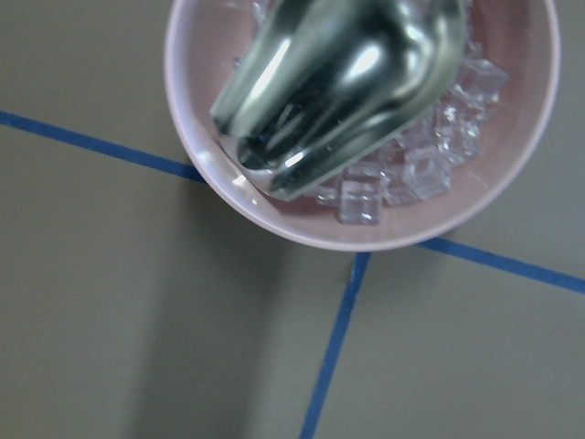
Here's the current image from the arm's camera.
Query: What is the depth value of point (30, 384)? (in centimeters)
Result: 32.4
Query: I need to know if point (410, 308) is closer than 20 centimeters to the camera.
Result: No
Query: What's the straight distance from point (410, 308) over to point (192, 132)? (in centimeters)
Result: 19.7
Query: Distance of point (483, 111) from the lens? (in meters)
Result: 0.256
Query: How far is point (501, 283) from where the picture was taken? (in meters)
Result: 0.305
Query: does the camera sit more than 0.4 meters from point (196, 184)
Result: No
